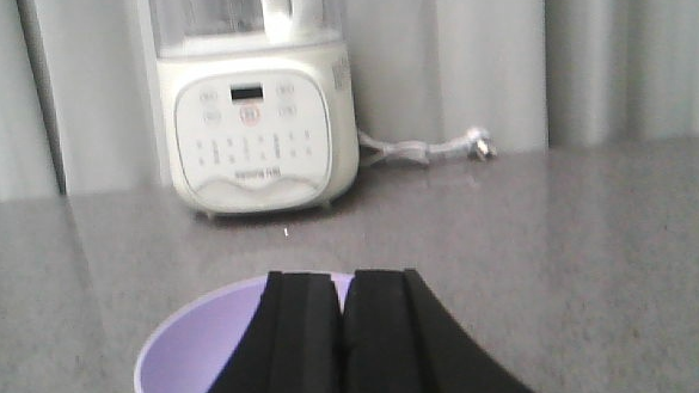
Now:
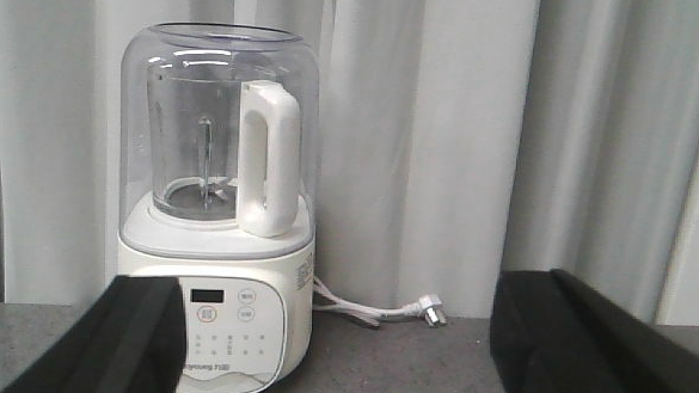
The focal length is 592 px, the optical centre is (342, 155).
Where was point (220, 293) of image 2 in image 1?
[259, 90]
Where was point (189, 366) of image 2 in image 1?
[241, 174]
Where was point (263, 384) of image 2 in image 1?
[316, 188]
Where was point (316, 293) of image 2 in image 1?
[360, 142]
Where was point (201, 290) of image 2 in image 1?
[240, 90]
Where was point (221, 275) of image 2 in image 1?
[257, 69]
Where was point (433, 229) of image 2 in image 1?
[470, 61]
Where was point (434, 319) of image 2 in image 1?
[485, 151]
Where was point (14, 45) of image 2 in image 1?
out of view
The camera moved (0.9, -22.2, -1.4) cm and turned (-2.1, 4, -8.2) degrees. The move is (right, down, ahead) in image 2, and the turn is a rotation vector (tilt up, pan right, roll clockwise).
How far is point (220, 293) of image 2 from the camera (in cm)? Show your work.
In image 1: (259, 90)
Lens distortion: small
Corrected for the turn = (259, 90) rotated by (2.1, -4, 8.2) degrees = (228, 53)
Parallax in y = 53 - 293 = -240 px
Pixels from centre = 53 - 155 = -102 px
Depth = (focal length · move down - pixels from centre · move ahead) / parallax = (592 · (-22.2) - (-102) · (-1.4)) / (-240) = (-13142.4 - 142.8) / (-240) = -13285.2 / (-240) = 55.4 cm
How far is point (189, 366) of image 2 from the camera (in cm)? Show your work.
In image 1: (241, 174)
Lens distortion: small
Corrected for the turn = (241, 174) rotated by (2.1, -4, 8.2) degrees = (198, 135)
Parallax in y = 135 - 366 = -231 px
Pixels from centre = 135 - 155 = -20 px
Depth = (focal length · move down - pixels from centre · move ahead) / parallax = (592 · (-22.2) - (-20) · (-1.4)) / (-231) = (-13142.4 - 28) / (-231) = -13170.4 / (-231) = 57.0 cm
